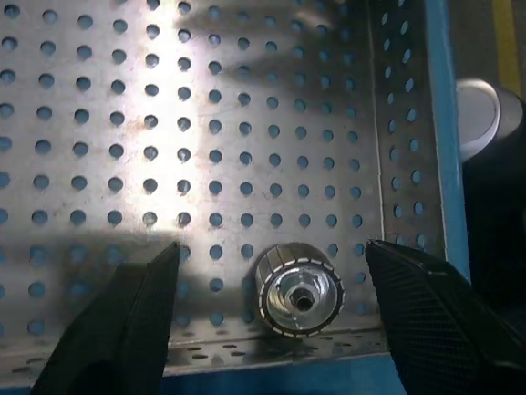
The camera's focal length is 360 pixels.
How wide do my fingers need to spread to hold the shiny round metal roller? 3.8 cm.
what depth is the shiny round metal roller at 15.4 cm.
